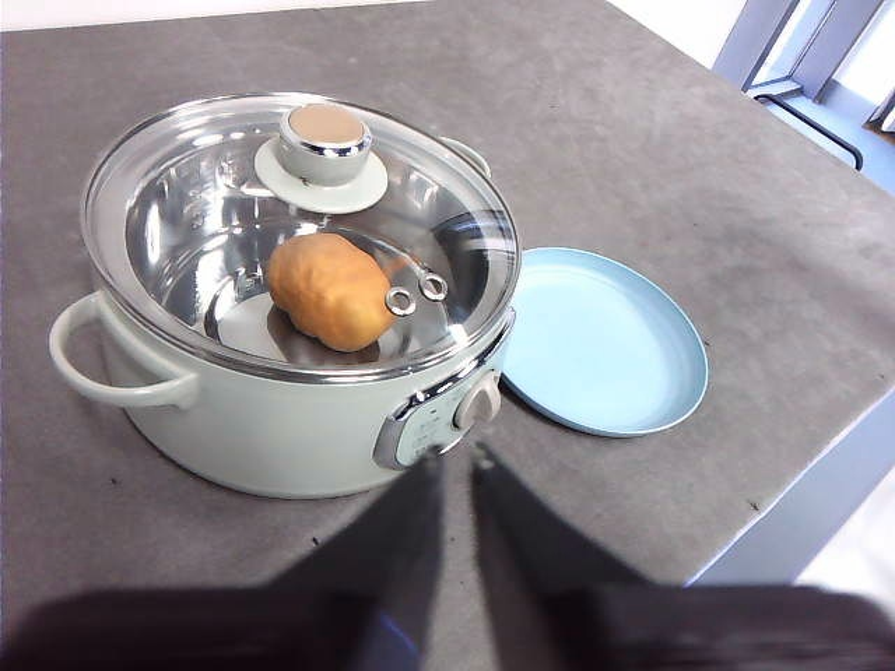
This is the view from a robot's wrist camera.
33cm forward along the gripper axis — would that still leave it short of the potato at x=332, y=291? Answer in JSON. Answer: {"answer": false}
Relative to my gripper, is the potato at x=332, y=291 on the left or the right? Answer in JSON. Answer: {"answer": "left"}
